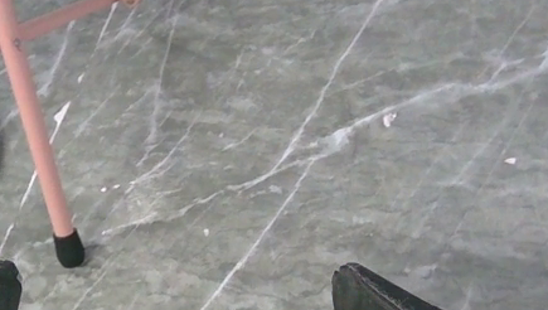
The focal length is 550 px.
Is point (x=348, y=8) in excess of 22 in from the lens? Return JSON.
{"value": false}
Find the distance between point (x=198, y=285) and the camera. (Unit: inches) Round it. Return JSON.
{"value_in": 14}
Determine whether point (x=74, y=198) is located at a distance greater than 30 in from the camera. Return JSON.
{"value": false}
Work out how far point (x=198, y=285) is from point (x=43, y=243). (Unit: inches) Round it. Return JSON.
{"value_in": 5}
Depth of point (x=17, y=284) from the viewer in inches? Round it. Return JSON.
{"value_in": 6}
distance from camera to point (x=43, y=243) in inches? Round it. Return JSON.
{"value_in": 15}
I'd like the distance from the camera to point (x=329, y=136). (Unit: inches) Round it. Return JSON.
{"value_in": 15}
